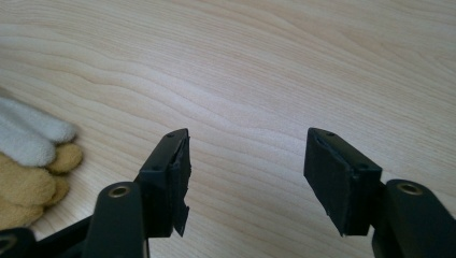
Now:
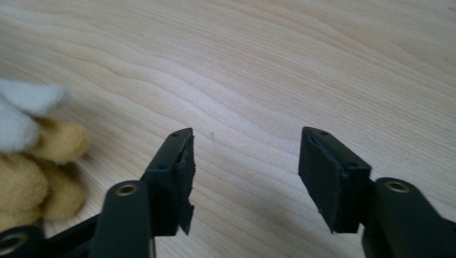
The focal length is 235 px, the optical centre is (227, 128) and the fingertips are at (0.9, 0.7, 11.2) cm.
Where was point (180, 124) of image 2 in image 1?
[156, 123]
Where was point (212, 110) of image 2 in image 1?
[183, 108]
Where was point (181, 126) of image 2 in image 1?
[157, 125]
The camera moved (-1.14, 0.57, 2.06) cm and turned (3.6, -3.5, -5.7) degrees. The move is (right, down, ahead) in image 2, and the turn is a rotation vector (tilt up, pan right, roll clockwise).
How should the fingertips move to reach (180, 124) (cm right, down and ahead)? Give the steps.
Same point in image 1: (156, 123)
Lens distortion: small
Corrected for the turn = (156, 123) rotated by (-3.6, 3.5, 5.7) degrees = (171, 132)
Disparity in x = 171 - 180 = -9 px, too small to triangulate
Depth by eye ~ 16.0 cm
Right of the camera = (x - centre x) * depth / focal length = (180 - 227) * 16.0 / 235 = -3.2 cm
Down from the camera = (y - centre y) * depth / focal length = (124 - 128) * 16.0 / 235 = -0.3 cm
From the fingertips = (right, down, depth) - fingertips = (-3.2, -0.3, 16.0) - (0.9, 0.7, 11.2) = (-4.1, -1.0, 4.8) cm
Is that point where the fingertips would close? no
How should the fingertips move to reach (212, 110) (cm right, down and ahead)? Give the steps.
Same point in image 1: (183, 108)
Lens distortion: small
Corrected for the turn = (183, 108) rotated by (-3.6, 3.5, 5.7) degrees = (199, 119)
Disparity in x = 199 - 212 = -13 px
Pixels from centre = 199 - 227 = -28 px
Depth = (focal length * move right - pixels from centre * move ahead) / disparity = (235 * (-1.14) - (-28) * 2.06) / (-13) = (-267.9 - (-57.68)) / (-13) = -210.22 / (-13) = 16.2 cm
Right of the camera = (x - centre x) * depth / focal length = (212 - 227) * 16.2 / 235 = -1.0 cm
Down from the camera = (y - centre y) * depth / focal length = (110 - 128) * 16.2 / 235 = -1.2 cm
From the fingertips = (right, down, depth) - fingertips = (-1.0, -1.2, 16.2) - (0.9, 0.7, 11.2) = (-1.9, -1.9, 5.0) cm
Is that point where the fingertips would close? no
